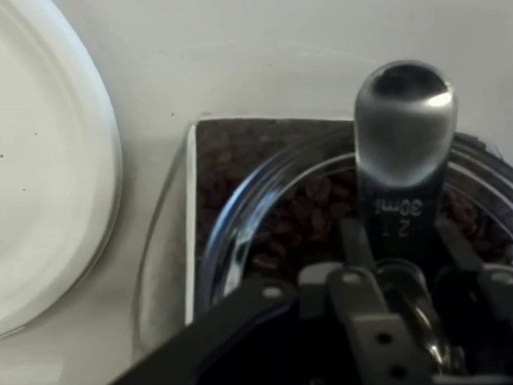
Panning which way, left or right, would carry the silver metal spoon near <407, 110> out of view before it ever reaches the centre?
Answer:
Left.
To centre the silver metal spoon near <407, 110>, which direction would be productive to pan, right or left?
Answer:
Right.
